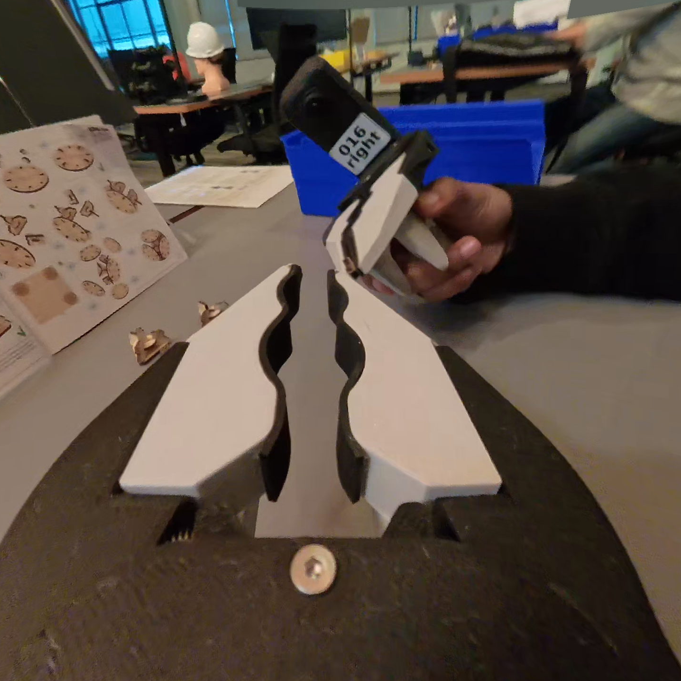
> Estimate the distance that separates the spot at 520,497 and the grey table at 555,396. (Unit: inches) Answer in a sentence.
From the spot at 520,497 to the grey table at 555,396 it is 8.2 in.
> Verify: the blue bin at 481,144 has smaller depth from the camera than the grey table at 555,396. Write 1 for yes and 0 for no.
0
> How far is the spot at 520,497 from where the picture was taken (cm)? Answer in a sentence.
Looking through the camera, the spot at 520,497 is about 6.7 cm away.
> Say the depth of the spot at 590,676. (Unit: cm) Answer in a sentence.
Measured from the camera, the spot at 590,676 is 4.7 cm away.
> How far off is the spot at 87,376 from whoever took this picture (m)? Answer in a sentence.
The z-distance from the camera to the spot at 87,376 is 0.289 m.
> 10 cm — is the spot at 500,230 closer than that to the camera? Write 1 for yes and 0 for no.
0
